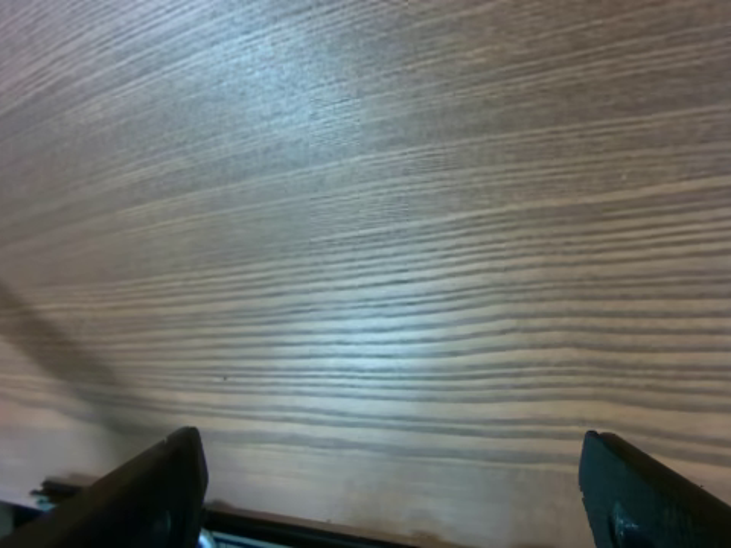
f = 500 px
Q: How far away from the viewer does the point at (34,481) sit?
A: ~61.8 cm.
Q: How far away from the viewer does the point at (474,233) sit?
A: ~22.0 cm.
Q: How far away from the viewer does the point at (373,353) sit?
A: ~27.9 cm.
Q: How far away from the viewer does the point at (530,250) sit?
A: ~21.1 cm.
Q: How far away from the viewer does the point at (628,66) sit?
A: ~16.6 cm.
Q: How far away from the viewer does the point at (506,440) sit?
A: ~26.3 cm.
